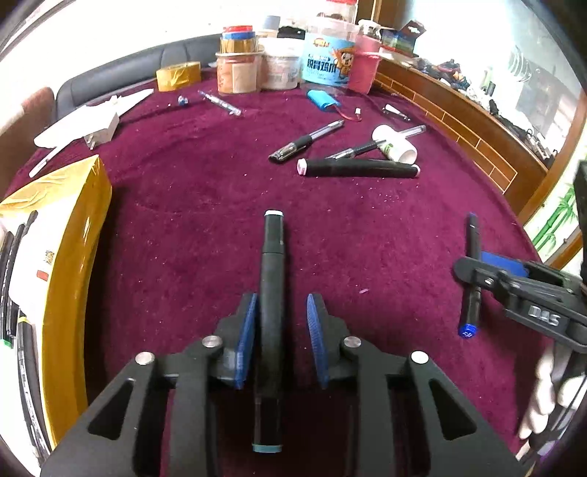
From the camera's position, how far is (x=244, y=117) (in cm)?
27.2

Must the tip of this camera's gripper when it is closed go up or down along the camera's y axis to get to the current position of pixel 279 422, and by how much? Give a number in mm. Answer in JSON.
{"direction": "down", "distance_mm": 48}

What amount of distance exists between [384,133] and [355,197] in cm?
11.4

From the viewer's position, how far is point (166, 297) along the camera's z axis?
0.122 meters

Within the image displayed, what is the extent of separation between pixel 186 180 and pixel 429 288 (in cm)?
21.9

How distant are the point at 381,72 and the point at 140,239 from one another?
1407 mm

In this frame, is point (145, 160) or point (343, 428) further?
point (145, 160)

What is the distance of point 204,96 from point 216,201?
10.45 inches

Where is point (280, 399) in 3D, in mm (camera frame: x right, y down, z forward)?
(-1, 74, 88)

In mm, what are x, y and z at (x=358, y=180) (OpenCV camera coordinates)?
(74, -59, 206)

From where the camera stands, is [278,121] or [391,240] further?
[278,121]

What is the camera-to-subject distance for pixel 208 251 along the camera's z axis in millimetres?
145

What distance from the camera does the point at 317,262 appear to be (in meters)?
0.147

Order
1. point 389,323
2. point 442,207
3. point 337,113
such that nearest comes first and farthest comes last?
point 389,323 < point 442,207 < point 337,113

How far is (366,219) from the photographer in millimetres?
175

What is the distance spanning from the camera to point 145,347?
102 millimetres

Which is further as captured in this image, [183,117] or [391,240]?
[183,117]

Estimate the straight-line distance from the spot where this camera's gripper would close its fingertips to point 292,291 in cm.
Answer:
0.9

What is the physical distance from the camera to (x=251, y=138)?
0.236 metres

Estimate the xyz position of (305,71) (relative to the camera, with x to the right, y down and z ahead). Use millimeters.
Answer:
(44, -320, 338)

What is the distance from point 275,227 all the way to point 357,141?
19.1cm

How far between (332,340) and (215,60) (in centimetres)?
146.1

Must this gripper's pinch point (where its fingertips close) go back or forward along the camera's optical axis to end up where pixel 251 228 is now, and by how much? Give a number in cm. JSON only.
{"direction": "forward", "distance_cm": 2.9}

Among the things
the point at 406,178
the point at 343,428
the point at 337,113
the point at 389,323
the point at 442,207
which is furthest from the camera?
the point at 337,113

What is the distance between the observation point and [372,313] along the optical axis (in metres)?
0.128

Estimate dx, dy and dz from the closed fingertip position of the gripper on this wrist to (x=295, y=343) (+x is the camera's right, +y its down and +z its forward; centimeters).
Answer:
(0.7, 2.1, -1.6)

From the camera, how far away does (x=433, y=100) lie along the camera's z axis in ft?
2.246
